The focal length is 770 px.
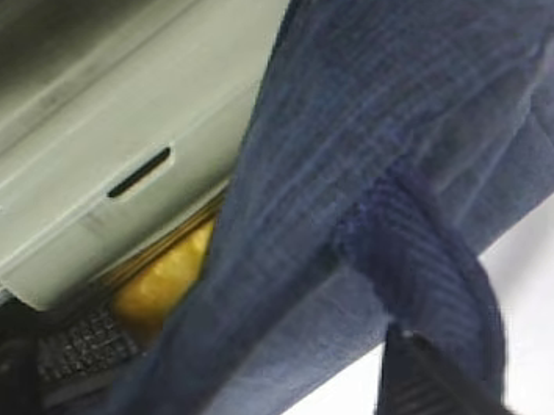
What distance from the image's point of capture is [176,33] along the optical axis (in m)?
0.189

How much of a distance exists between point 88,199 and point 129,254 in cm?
2.5

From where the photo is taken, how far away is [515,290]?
0.984 feet

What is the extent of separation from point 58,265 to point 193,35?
2.64 inches

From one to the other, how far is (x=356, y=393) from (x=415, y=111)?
0.190 metres

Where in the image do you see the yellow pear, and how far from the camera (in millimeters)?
[166,271], 213 millimeters

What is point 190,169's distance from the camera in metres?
0.195

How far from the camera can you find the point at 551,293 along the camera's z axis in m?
0.299

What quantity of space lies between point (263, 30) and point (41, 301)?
9.0 cm

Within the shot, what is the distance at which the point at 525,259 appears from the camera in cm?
30.1

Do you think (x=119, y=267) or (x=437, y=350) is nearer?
(x=437, y=350)

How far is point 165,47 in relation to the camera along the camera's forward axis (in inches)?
7.42

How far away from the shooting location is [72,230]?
7.41 inches

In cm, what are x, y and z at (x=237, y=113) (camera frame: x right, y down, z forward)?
(-1.0, -2.3, 18.9)

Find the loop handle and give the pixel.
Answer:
(432, 271)

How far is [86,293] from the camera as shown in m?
0.207

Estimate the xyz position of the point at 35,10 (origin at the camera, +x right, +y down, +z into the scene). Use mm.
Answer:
(-69, -56, 215)
